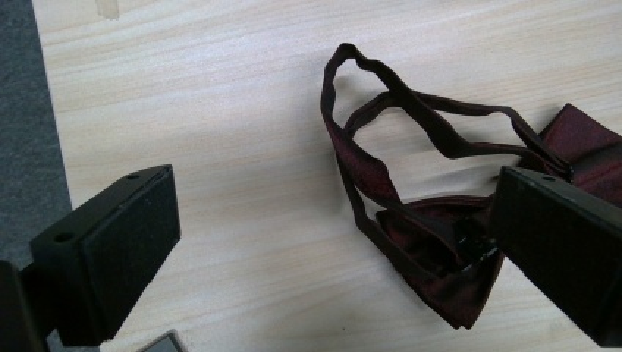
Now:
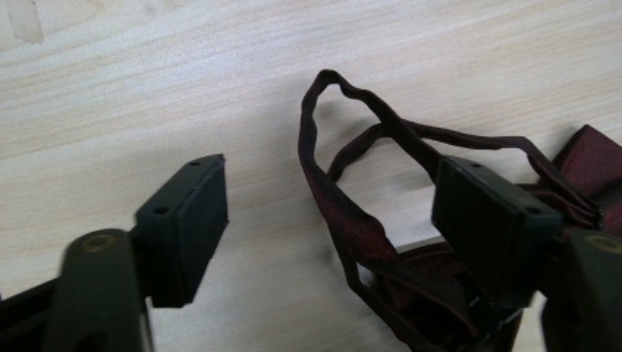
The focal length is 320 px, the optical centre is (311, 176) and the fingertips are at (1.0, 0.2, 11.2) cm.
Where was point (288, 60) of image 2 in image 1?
[313, 40]
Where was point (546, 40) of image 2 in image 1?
[536, 31]
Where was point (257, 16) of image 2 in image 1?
[290, 3]
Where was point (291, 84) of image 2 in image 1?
[315, 59]
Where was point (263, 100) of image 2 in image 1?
[291, 71]
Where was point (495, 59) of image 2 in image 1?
[490, 46]
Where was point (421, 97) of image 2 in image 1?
[425, 75]
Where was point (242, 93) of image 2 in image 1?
[274, 65]
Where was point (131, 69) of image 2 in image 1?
[186, 42]
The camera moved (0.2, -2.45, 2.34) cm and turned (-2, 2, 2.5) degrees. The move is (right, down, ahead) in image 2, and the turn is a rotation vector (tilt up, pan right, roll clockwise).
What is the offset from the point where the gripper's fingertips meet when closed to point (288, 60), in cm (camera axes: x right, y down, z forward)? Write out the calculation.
Same point in image 1: (313, 40)
Lens distortion: small
With the camera's turn undone = (313, 40) rotated by (2, -2, -2.5) degrees = (295, 27)
Parallax in y = 27 - 60 = -33 px
Pixels from centre = 27 - 176 = -149 px
Depth = (focal length * move down - pixels from centre * move ahead) / parallax = (320 * (-2.45) - (-149) * 2.34) / (-33) = (-784 - (-348.66)) / (-33) = -435.34 / (-33) = 13.2 cm
Right of the camera = (x - centre x) * depth / focal length = (288 - 311) * 13.2 / 320 = -0.9 cm
Down from the camera = (y - centre y) * depth / focal length = (60 - 176) * 13.2 / 320 = -4.8 cm
From the fingertips = (right, down, depth) - fingertips = (-0.9, -4.8, 13.2) - (1.0, 0.2, 11.2) = (-1.9, -5.0, 2.0) cm
Between the fingers? no
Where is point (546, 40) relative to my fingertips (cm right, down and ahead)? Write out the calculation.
Same point in image 1: (536, 31)
Lens distortion: small
With the camera's turn undone = (536, 31) rotated by (2, -2, -2.5) degrees = (517, 11)
Parallax in x = 517 - 546 = -29 px
Pixels from centre = 517 - 311 = 206 px
Depth = (focal length * move right - pixels from centre * move ahead) / parallax = (320 * 0.2 - 206 * 2.34) / (-29) = (64 - 482.04) / (-29) = -418.04 / (-29) = 14.4 cm
Right of the camera = (x - centre x) * depth / focal length = (546 - 311) * 14.4 / 320 = 10.6 cm
Down from the camera = (y - centre y) * depth / focal length = (40 - 176) * 14.4 / 320 = -6.1 cm
From the fingertips = (right, down, depth) - fingertips = (10.6, -6.1, 14.4) - (1.0, 0.2, 11.2) = (9.6, -6.3, 3.2) cm
Between the fingers? no
